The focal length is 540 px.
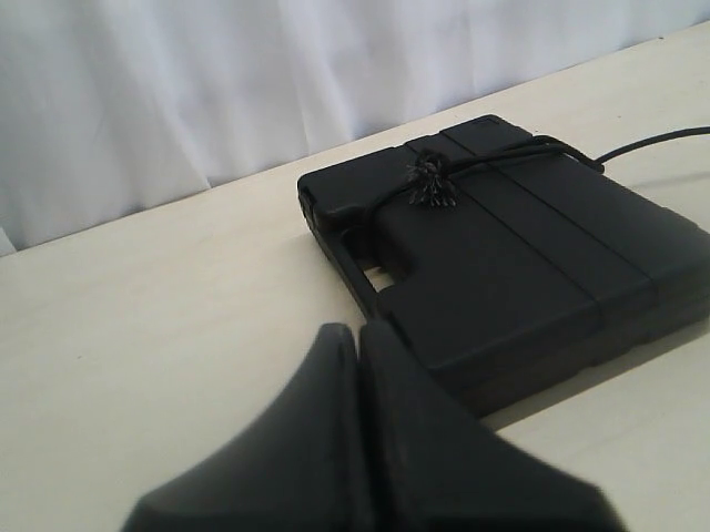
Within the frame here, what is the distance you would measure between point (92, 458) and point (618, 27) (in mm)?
808

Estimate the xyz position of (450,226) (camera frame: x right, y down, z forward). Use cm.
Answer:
(7.1, -1.1, 39.6)

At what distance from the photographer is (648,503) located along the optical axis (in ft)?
0.88

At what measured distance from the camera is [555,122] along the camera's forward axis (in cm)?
64.1

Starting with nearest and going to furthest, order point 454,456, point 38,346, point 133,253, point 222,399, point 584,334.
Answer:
point 454,456
point 584,334
point 222,399
point 38,346
point 133,253

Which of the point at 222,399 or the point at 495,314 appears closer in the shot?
the point at 495,314

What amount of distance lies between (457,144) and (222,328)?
10.30 inches

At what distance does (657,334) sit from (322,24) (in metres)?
0.48

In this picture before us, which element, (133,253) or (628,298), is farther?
(133,253)

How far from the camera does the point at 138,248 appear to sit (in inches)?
22.91

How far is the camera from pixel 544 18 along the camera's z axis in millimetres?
723

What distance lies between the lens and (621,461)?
287mm

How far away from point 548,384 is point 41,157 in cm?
54.1

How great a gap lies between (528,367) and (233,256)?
1.029 ft

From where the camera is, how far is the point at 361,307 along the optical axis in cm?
38.5

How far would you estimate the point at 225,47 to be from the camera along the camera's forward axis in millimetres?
603

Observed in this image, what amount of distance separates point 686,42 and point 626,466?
709 millimetres

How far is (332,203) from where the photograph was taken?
45.3 centimetres

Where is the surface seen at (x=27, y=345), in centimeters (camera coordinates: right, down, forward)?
(-28.0, 9.0, 47.5)

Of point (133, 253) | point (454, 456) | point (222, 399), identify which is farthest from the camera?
point (133, 253)

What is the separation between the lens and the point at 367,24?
654mm

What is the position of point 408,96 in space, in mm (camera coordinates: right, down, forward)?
(74, -190, 720)

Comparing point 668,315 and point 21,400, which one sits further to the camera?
point 21,400
